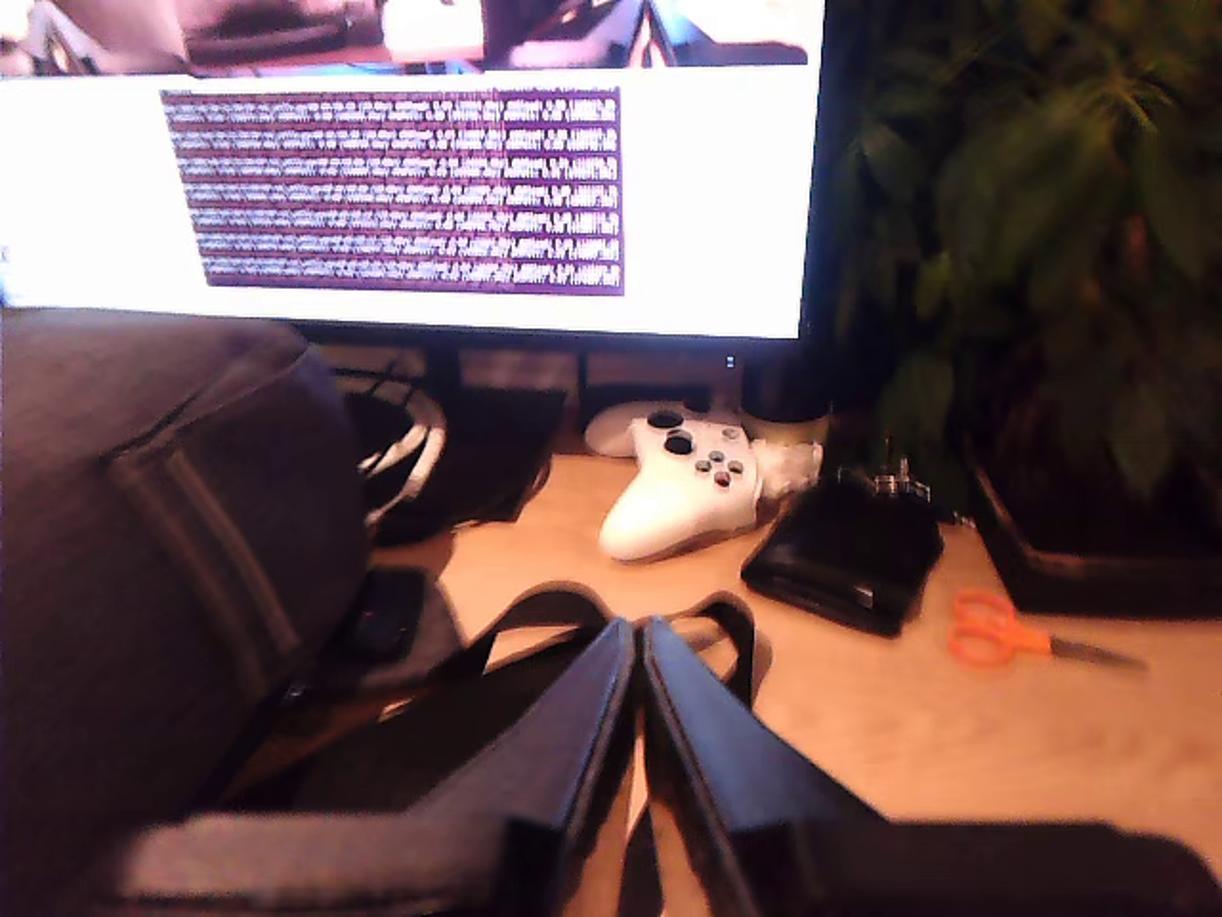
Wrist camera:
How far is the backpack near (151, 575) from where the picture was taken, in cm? 34 cm
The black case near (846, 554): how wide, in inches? 4 in
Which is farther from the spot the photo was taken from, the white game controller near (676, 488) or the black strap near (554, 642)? the white game controller
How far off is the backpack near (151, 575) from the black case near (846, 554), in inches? 14 in
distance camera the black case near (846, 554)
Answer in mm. 515 mm
